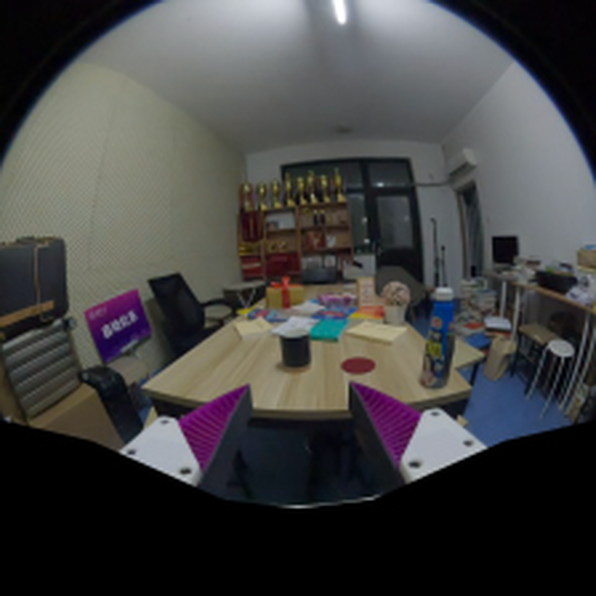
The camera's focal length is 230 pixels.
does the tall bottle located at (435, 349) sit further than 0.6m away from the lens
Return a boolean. False
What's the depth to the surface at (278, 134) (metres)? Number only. 3.01
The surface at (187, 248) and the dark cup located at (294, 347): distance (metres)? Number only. 2.31
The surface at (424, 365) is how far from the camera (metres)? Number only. 0.44
